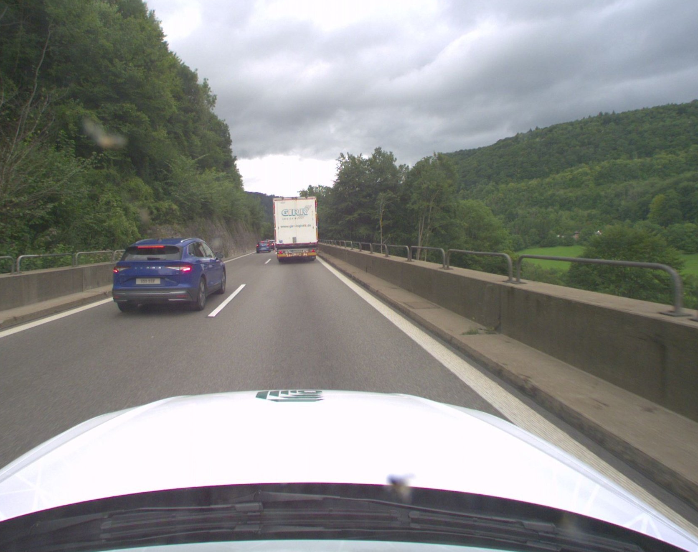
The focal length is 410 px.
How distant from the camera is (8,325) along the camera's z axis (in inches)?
261

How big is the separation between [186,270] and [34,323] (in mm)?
3084

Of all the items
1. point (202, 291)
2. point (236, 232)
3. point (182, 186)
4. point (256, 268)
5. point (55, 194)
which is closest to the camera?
point (202, 291)

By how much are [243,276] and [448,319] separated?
1134 centimetres

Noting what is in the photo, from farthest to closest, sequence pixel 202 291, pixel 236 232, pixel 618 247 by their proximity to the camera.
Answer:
pixel 618 247, pixel 236 232, pixel 202 291

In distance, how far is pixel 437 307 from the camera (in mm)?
8286

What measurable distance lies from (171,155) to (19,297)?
22.7 m

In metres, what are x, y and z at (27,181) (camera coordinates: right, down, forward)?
(-12.42, -3.53, 13.62)

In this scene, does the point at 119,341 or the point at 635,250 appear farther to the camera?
the point at 635,250

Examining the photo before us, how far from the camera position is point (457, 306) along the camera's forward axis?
7.66 metres

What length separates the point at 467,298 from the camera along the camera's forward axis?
7.25 metres

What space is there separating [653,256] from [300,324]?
81.9 m

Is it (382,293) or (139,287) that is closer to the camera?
(139,287)

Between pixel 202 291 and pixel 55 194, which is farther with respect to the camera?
pixel 55 194

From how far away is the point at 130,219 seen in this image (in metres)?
21.6

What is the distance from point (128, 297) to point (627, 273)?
80686 mm

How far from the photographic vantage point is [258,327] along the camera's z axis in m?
6.95

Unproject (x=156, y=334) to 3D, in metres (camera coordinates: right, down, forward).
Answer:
(-3.30, 1.00, 6.58)

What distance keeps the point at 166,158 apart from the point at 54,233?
48.3 feet

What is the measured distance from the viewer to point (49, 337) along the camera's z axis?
5989mm

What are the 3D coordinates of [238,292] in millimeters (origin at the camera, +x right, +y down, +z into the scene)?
(-3273, 479, 11524)

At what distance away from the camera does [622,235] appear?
69507 millimetres

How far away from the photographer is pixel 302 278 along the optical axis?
602 inches
